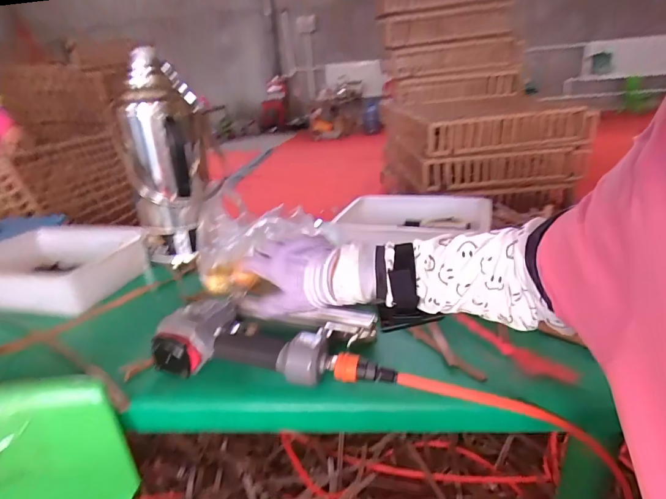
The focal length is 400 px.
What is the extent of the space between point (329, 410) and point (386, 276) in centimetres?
16.5

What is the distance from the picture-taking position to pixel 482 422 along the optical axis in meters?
0.41

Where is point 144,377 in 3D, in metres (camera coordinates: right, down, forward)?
(-0.223, 0.151, 0.470)

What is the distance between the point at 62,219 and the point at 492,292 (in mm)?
1111

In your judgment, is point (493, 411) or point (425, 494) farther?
point (425, 494)

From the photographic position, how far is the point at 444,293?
14.95 inches

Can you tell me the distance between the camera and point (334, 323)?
0.51 metres

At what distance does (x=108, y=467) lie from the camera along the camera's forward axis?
43.9 centimetres

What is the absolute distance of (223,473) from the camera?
0.87 m

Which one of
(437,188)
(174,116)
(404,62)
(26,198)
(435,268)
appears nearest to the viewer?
(435,268)

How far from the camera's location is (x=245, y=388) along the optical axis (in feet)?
1.46

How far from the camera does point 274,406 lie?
437 mm

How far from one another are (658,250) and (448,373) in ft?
1.07

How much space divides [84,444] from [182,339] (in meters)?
0.14

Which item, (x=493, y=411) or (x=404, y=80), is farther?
(x=404, y=80)

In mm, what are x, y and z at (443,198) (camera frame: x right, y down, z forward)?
(222, -103, 803)

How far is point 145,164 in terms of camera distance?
2.387ft

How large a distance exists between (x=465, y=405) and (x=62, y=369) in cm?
48.2

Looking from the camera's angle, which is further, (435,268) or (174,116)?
(174,116)

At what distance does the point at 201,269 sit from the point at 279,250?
27.1 centimetres

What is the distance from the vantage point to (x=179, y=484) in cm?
86.7

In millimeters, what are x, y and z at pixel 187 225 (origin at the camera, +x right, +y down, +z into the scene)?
(-276, -46, 755)

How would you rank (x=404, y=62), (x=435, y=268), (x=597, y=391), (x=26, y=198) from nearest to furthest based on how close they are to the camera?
(x=435, y=268) → (x=597, y=391) → (x=26, y=198) → (x=404, y=62)
